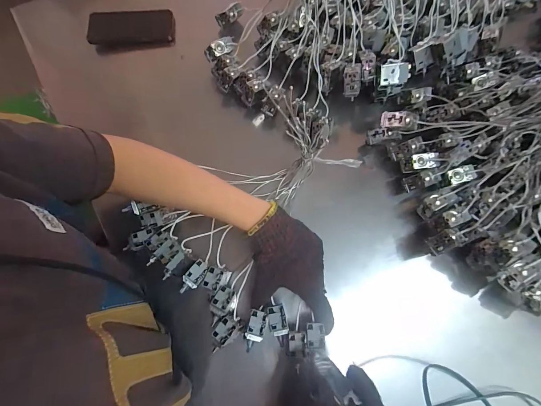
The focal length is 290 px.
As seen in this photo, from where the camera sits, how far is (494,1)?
1.719ft

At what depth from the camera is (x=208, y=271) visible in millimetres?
402

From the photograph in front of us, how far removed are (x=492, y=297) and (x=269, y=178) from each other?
390 millimetres

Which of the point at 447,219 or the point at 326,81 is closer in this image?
the point at 447,219

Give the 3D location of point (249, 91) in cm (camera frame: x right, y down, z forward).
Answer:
(-3.6, -19.6, 50.4)

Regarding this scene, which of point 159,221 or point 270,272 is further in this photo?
point 159,221

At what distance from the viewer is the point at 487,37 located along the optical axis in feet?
1.720

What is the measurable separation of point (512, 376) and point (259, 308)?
37.5cm

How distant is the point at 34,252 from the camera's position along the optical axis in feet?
0.731

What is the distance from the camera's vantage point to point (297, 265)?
378mm

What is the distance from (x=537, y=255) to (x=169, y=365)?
0.494m

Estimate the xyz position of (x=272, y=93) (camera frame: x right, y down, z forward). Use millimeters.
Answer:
(4, -191, 504)

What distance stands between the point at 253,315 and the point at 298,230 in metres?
0.128

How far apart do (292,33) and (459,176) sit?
40.6 cm

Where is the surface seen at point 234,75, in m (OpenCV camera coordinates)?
(-0.066, -0.232, 0.522)

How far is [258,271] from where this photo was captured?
1.249 ft

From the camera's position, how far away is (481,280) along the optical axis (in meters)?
0.447

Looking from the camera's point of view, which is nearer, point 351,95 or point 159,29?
point 351,95

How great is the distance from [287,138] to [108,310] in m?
0.404

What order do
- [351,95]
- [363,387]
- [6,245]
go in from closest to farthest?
[6,245] → [363,387] → [351,95]

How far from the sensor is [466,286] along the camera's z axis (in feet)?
1.473

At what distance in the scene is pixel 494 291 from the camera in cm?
44.0

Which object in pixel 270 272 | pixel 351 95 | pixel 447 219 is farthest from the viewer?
pixel 351 95
